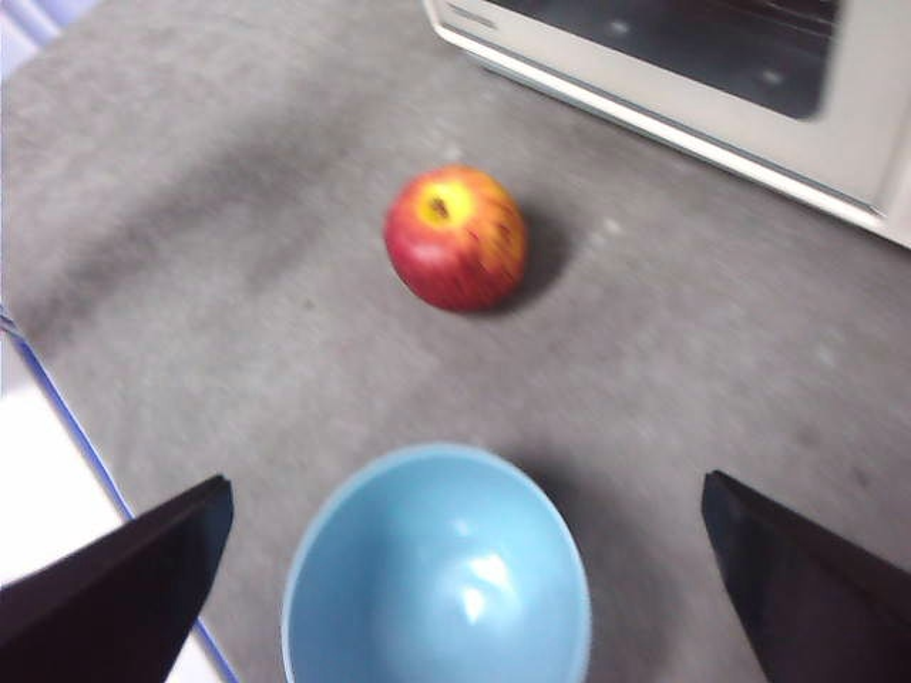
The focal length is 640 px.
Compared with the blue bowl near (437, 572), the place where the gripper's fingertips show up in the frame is higher.
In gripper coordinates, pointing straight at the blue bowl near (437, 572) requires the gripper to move down.
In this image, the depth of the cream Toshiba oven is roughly 274 mm.
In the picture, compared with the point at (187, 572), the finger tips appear higher.
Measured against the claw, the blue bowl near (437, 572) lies left.
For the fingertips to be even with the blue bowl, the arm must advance 137 mm.
